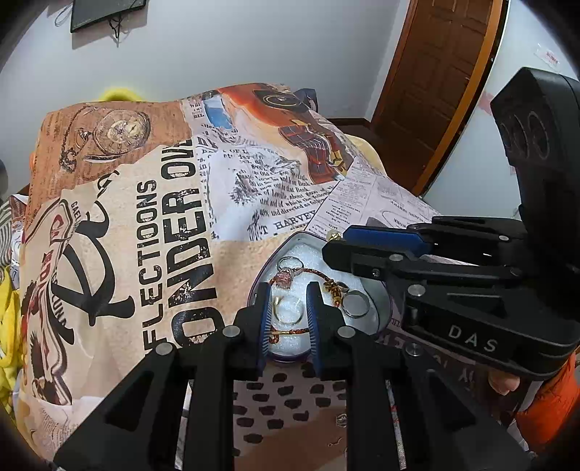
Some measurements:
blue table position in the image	Not in this picture.
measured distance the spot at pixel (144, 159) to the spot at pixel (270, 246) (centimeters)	19.1
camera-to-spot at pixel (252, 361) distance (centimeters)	6.7
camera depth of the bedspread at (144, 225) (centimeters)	17.9
